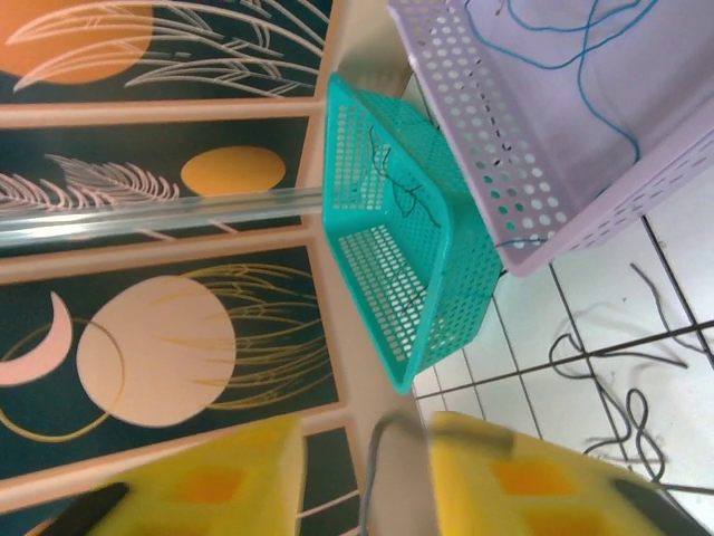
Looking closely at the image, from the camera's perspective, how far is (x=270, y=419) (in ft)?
2.469

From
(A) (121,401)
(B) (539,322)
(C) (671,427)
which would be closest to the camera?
(C) (671,427)

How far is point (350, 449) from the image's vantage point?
763mm

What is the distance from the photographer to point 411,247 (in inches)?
25.52

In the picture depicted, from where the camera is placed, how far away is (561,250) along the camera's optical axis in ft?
0.878

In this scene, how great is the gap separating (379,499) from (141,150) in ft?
2.236

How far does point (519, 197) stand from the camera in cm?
34.1

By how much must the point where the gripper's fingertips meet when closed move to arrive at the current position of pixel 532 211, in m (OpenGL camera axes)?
(0.133, 0.081, -0.244)

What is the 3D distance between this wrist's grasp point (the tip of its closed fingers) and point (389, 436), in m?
0.739

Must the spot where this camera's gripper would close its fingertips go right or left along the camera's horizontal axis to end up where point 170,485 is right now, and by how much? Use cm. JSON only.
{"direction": "left", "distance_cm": 3.0}

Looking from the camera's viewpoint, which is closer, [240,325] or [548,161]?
[548,161]

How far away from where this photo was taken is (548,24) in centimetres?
34.6

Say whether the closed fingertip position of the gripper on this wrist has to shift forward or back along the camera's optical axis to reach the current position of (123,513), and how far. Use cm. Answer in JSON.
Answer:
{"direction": "back", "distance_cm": 3.6}

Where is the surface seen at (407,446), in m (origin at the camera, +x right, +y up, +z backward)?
(0.091, -0.309, -0.784)

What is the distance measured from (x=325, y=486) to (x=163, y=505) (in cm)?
75.0

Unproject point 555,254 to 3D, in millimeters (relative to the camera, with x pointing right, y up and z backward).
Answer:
(122, 11, -271)

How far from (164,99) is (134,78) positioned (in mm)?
48

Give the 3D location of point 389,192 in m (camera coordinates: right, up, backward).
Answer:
(0.052, 0.125, -0.692)

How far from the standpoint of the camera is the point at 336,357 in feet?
2.672

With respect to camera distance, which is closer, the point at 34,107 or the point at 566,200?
the point at 566,200

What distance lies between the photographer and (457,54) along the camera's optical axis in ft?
1.341

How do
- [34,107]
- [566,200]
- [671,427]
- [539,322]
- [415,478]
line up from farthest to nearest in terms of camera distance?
[415,478] → [34,107] → [539,322] → [566,200] → [671,427]

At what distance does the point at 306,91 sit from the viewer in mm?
625

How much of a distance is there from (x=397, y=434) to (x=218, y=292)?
41.5 cm

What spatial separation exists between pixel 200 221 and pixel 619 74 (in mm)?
717

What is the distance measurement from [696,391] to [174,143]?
0.683 m

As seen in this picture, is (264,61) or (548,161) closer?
(548,161)
